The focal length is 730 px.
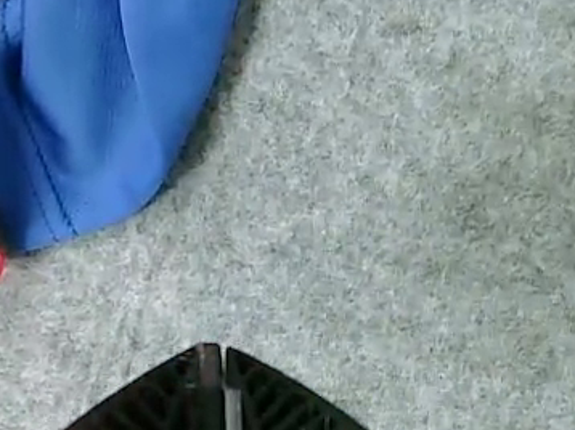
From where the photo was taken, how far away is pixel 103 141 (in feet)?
0.657

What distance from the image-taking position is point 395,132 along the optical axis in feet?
0.705

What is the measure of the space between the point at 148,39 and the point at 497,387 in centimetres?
14.4

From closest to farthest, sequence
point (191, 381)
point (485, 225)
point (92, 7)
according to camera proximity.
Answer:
point (191, 381) < point (92, 7) < point (485, 225)

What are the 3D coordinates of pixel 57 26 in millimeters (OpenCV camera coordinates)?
(-57, -47, 181)

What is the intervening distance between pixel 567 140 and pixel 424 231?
1.89 inches

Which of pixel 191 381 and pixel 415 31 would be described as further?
pixel 415 31

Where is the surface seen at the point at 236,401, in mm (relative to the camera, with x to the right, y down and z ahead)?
(-8, 31, 117)

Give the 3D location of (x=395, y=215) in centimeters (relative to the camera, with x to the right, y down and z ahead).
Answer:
(3.2, 0.0, 21.8)

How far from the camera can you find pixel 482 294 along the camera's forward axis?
0.723ft

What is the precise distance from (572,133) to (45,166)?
0.498 ft

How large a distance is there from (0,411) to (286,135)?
0.400 feet

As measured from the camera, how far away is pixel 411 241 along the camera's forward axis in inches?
8.61

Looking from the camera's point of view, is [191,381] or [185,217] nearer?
[191,381]

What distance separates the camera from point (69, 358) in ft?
0.717

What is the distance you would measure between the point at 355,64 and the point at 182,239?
72 millimetres

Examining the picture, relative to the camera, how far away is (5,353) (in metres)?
0.218

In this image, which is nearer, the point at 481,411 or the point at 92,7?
the point at 92,7

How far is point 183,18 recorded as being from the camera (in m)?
0.184

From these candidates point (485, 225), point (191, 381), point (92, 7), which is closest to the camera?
point (191, 381)

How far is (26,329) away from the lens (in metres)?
0.217

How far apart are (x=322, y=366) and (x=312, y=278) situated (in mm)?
27

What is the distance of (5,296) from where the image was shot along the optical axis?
21.6cm
